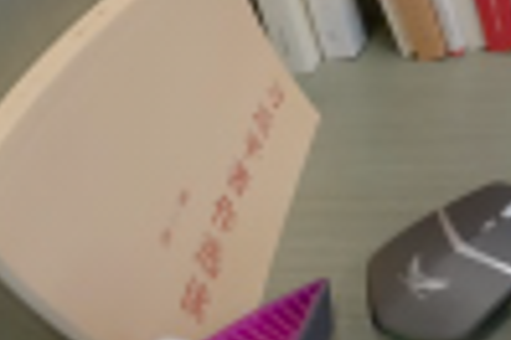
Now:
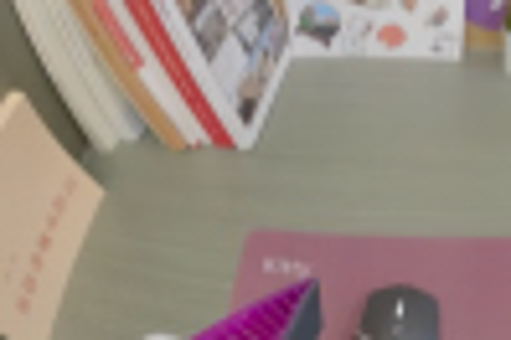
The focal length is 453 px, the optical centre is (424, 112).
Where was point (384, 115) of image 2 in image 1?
out of view
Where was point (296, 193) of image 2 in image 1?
out of view
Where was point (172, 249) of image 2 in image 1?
[492, 167]
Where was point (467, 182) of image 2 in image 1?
out of view
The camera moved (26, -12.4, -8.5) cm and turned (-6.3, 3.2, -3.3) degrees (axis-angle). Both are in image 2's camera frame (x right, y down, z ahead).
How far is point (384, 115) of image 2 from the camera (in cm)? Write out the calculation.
Match in image 1: out of view, so can't triangulate
Depth: about 48.5 cm
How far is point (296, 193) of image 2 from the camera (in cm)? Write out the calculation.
Match in image 1: out of view, so can't triangulate
Depth: about 41.3 cm
